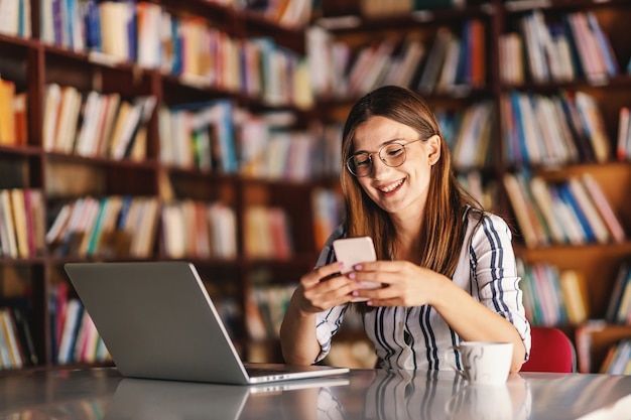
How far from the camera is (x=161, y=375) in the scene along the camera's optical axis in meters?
1.63

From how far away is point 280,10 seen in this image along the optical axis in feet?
14.6

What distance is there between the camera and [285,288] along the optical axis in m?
4.37

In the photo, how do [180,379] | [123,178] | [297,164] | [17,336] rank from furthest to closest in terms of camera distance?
[297,164] > [123,178] > [17,336] > [180,379]

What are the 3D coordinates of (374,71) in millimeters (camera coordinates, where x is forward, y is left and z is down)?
(4402, -286, -675)

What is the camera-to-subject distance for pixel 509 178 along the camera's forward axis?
402 centimetres

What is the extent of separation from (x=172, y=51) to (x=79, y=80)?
42cm

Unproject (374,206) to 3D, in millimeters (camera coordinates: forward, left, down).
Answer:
(2170, -141, -7)

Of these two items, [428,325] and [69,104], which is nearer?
[428,325]

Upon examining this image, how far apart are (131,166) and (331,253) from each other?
168cm

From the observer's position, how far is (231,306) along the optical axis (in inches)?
163

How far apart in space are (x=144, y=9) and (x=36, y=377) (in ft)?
6.98

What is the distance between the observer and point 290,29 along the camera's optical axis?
4.50 metres

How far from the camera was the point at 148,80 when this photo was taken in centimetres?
368

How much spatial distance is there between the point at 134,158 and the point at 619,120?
2.09m

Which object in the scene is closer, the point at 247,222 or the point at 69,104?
the point at 69,104

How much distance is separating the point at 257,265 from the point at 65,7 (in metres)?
1.64

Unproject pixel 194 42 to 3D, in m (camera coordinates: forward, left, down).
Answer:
(3.89, 0.52, -0.72)

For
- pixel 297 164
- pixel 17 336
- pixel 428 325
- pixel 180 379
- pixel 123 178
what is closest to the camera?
pixel 180 379

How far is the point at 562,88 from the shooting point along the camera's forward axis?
407 cm

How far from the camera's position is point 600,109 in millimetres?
4074

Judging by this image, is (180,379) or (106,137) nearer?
(180,379)

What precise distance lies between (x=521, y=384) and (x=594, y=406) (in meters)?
0.23
